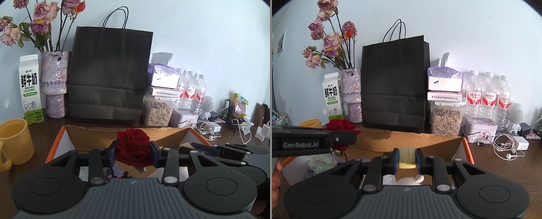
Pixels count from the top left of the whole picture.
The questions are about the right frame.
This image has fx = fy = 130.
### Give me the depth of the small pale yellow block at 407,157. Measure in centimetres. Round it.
Around 13 cm.

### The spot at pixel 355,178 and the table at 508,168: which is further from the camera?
The table at 508,168.

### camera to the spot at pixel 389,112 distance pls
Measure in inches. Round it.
Around 18 in.

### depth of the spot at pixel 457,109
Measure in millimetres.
Around 363 mm.

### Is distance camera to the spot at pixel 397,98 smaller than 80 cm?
Yep.

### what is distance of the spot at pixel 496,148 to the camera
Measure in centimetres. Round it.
Around 29 cm.

